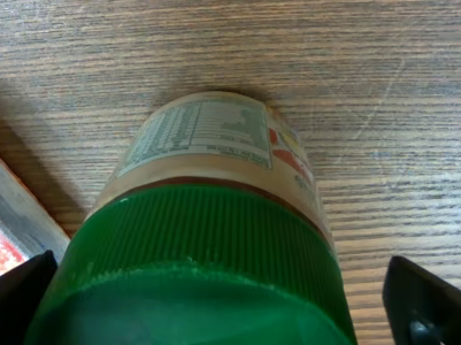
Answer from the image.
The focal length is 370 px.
Q1. distance from fingertips to the green lid?
Options: 23 millimeters | 39 millimeters
A1. 39 millimeters

